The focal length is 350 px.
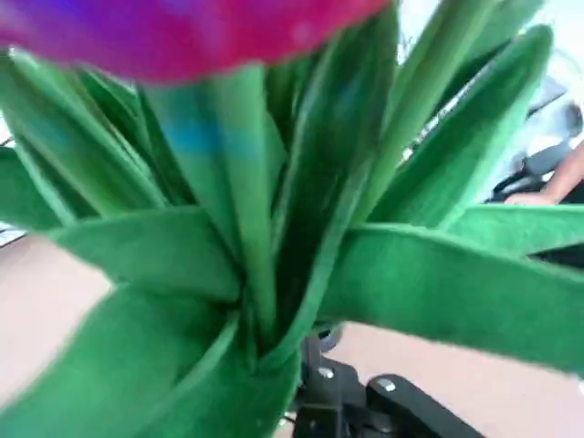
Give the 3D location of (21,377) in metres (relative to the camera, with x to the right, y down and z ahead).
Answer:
(-0.454, 0.257, 0.582)

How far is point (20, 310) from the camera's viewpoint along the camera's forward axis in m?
0.61

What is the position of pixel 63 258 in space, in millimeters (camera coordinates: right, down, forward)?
(-430, 67, 650)

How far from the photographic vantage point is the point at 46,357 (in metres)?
0.60

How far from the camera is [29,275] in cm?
63.1

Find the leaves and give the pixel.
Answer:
(437, 284)

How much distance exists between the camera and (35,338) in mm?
602

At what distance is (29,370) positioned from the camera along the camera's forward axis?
58.7 centimetres

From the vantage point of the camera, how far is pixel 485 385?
0.65 m

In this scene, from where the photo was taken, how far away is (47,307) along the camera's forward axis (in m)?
0.62

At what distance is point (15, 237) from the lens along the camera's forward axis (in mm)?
642
